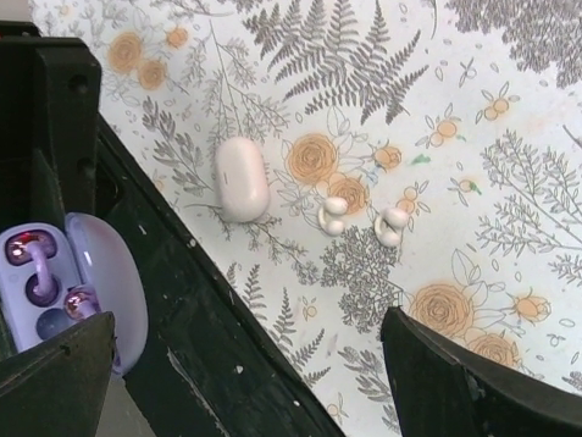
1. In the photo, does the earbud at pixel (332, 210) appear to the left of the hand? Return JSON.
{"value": false}
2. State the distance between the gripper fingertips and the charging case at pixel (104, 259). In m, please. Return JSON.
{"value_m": 0.057}
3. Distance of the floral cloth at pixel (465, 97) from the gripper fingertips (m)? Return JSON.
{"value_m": 0.272}
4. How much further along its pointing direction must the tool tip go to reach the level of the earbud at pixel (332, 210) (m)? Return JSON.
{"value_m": 0.172}
